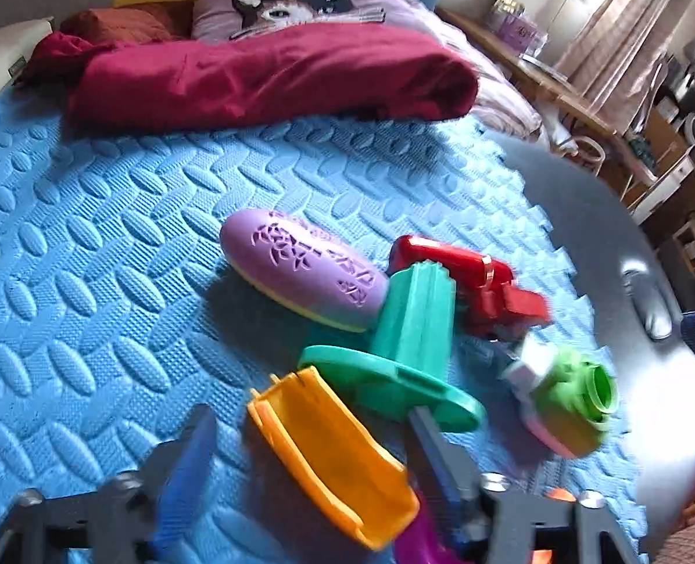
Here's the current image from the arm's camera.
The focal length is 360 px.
Point to the blue mat, then give the depth in cm.
column 39, row 282, 11.9 centimeters
In this picture, how far from the camera is point column 246, row 303? Tell me briefly.
15.0 centimeters from the camera.
Is distance camera to point column 9, row 238 smaller than 23 centimeters?
Yes.
